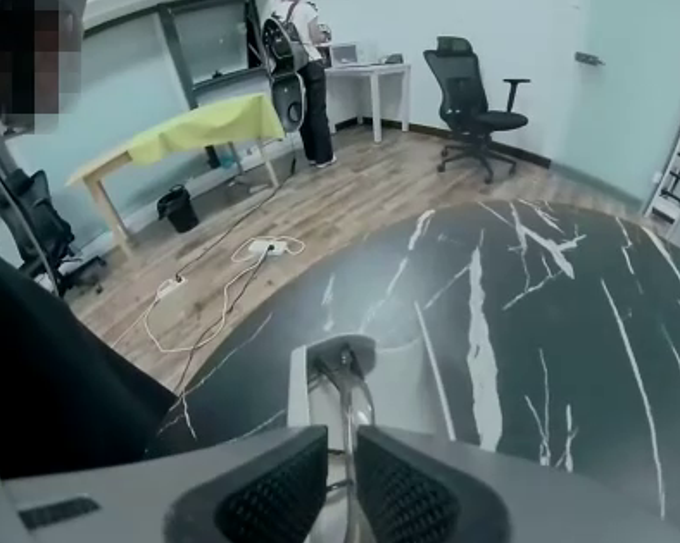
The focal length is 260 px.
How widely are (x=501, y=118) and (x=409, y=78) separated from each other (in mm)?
1303

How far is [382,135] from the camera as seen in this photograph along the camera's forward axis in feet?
9.173

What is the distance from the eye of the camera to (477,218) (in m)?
0.289

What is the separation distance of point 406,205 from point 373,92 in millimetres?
1431

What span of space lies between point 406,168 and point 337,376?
223.3 cm

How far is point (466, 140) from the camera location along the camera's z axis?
7.142ft

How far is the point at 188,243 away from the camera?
1660 mm

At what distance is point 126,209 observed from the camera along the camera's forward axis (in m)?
2.012

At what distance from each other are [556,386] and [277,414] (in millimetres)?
201

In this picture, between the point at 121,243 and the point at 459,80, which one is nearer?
the point at 121,243

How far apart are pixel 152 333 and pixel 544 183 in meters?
2.903

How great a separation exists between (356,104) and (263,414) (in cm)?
372.7

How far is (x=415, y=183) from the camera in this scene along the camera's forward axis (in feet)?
6.254

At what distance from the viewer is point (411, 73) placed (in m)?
2.389

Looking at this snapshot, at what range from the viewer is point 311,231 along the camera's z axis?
1.583m

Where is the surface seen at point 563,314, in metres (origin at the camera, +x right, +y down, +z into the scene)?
(0.194, 0.033, 0.184)

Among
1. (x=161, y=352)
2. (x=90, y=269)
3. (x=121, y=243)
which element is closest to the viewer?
(x=161, y=352)

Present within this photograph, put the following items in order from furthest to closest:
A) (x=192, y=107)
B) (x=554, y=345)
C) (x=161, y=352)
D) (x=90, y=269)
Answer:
(x=192, y=107) > (x=90, y=269) > (x=161, y=352) > (x=554, y=345)

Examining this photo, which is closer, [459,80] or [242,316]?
[242,316]

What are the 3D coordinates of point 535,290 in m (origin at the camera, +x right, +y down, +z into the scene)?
(0.179, 0.014, 0.206)

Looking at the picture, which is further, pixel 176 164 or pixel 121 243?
pixel 176 164

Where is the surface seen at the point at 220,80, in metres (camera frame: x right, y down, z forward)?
(-1.189, -1.975, 2.210)

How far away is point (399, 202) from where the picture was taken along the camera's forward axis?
1734mm
